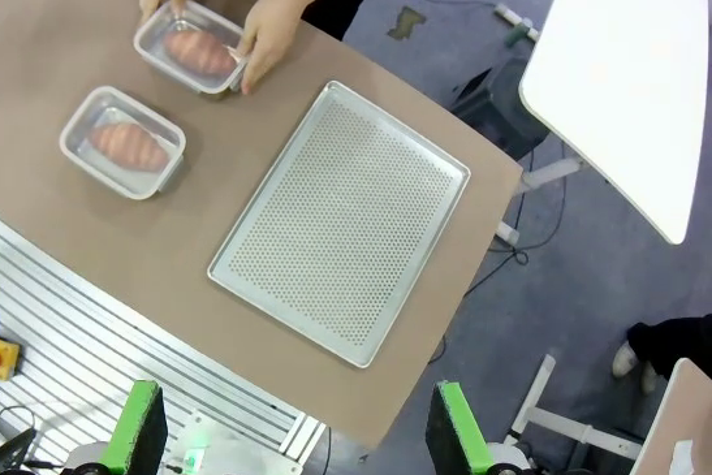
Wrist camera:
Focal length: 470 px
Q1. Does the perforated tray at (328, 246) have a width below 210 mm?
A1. No.

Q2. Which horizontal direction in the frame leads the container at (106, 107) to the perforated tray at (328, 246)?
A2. right

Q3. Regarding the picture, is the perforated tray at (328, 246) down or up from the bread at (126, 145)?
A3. down

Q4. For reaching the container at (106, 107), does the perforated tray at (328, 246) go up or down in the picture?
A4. up

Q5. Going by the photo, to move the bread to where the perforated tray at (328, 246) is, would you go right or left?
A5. right

